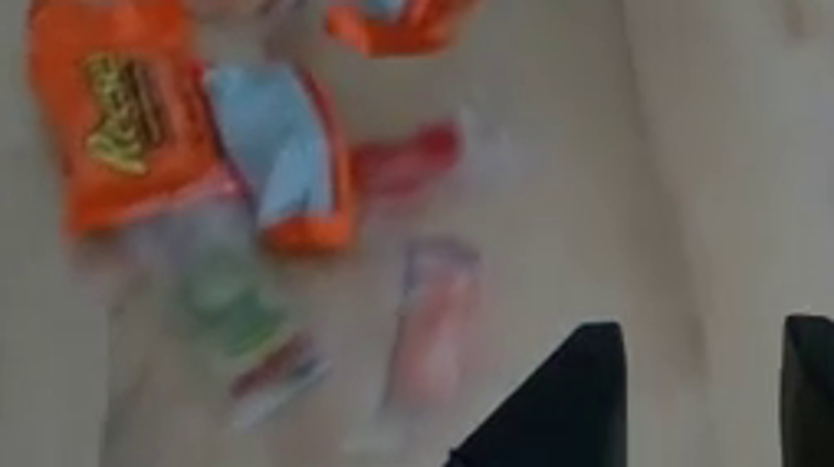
camera-to-orange candy wrapper near (x=116, y=50) distance	34.7 centimetres
the orange candy wrapper near (x=116, y=50) grasp width	4.6 centimetres
